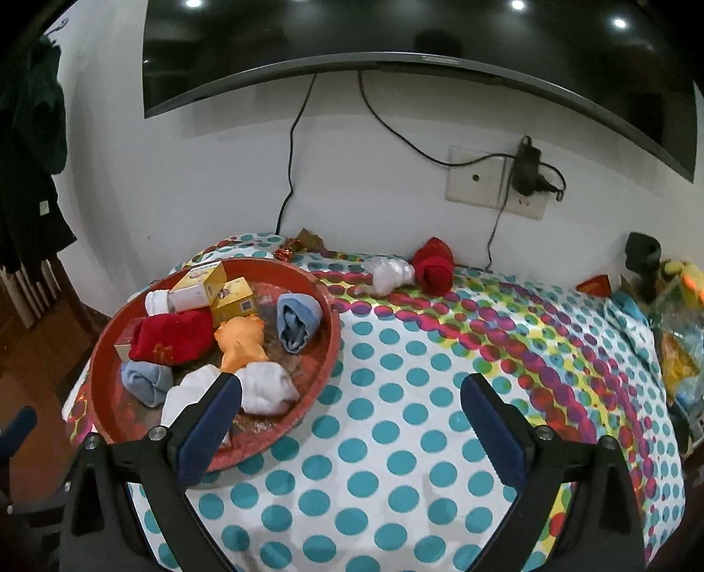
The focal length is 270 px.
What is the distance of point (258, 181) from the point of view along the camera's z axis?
1.447ft

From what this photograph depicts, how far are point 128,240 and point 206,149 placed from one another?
19.56 inches

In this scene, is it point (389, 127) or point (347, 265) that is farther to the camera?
point (347, 265)

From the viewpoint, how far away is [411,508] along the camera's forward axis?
162 mm

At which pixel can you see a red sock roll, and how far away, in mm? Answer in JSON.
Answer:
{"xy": [435, 263], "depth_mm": 354}

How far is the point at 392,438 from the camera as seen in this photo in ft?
0.707

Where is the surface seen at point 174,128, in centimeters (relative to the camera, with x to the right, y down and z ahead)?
(-37.3, -36.0, 39.5)

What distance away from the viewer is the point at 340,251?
490 millimetres

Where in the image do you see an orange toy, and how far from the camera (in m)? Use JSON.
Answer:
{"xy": [240, 341], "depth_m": 0.249}

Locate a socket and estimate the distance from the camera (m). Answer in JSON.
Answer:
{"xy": [492, 185], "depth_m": 0.342}

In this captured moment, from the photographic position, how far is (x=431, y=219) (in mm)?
411

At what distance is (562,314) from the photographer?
0.339m

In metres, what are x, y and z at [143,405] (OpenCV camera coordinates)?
(-0.230, 0.118, 0.218)

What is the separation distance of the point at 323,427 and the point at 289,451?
3.9 cm

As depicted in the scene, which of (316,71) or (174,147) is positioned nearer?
(316,71)

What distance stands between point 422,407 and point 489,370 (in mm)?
97

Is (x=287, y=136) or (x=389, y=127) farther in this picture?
(x=287, y=136)

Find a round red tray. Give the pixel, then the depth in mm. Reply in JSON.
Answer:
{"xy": [328, 347], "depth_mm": 268}

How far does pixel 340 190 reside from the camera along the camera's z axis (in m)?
0.421

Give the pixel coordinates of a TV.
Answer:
(396, 39)

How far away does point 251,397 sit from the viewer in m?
0.212

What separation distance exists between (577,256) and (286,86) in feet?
1.892
